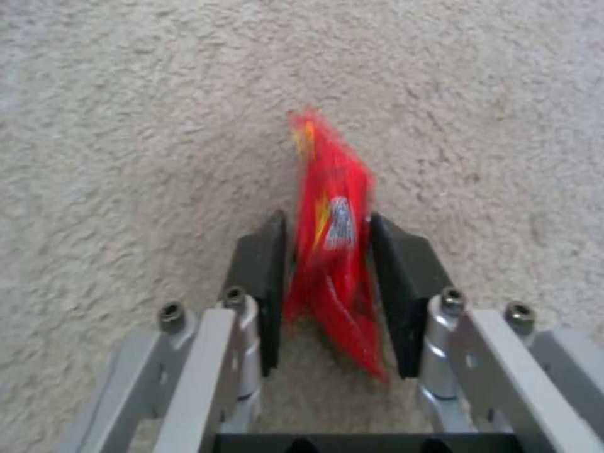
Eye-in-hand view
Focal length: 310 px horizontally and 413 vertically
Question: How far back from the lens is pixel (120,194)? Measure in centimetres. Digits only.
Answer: 14.1

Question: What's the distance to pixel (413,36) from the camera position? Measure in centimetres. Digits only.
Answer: 18.1

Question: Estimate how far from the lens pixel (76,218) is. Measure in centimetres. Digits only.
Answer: 13.6

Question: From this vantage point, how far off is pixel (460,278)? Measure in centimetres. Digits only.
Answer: 14.1

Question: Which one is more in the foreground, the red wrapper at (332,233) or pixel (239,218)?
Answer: red wrapper at (332,233)

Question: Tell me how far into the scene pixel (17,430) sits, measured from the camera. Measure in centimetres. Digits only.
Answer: 11.3

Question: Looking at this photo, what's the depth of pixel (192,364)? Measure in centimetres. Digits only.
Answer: 6.6

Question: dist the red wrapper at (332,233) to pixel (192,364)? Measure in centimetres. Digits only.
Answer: 6.5

